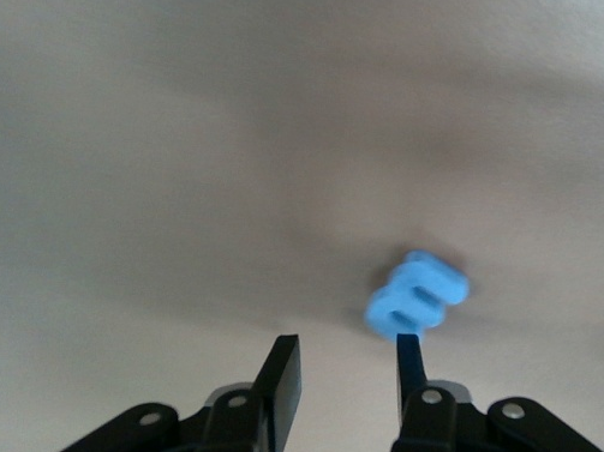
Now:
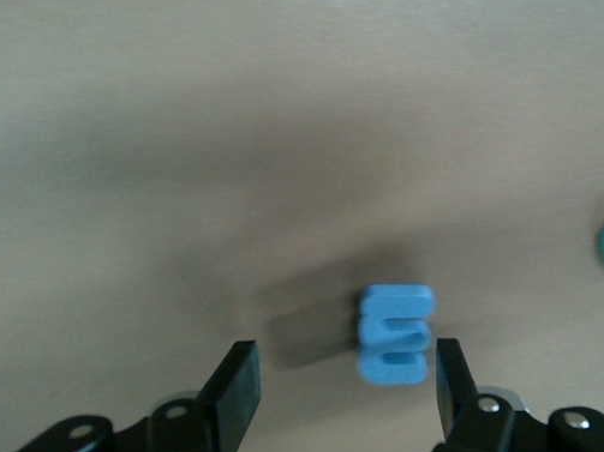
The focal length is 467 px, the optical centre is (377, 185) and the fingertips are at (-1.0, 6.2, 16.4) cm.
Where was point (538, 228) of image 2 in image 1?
[589, 292]
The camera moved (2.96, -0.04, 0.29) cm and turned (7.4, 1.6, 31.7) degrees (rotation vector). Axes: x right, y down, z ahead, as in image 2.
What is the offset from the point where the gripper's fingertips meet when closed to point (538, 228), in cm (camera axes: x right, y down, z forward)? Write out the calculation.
Same point in image 1: (589, 292)
Lens distortion: small
Corrected for the turn = (589, 292) rotated by (-7.4, -1.6, -31.7) degrees = (619, 225)
Parallax in x = 619 - 538 = 81 px
Pixels from centre = 619 - 377 = 242 px
Depth = (focal length * move right - pixels from centre * move ahead) / parallax = (467 * 2.96 - 242 * 0.29) / 81 = (1382.32 - 70.18) / 81 = 1312.14 / 81 = 16.2 cm
Right of the camera = (x - centre x) * depth / focal length = (538 - 377) * 16.2 / 467 = 5.6 cm
Down from the camera = (y - centre y) * depth / focal length = (228 - 185) * 16.2 / 467 = 1.5 cm
Offset = (right, down, depth) - fingertips = (5.6, 1.5, 16.2) - (-1.0, 6.2, 16.4) = (6.6, -4.7, -0.2) cm
Between the fingers? no
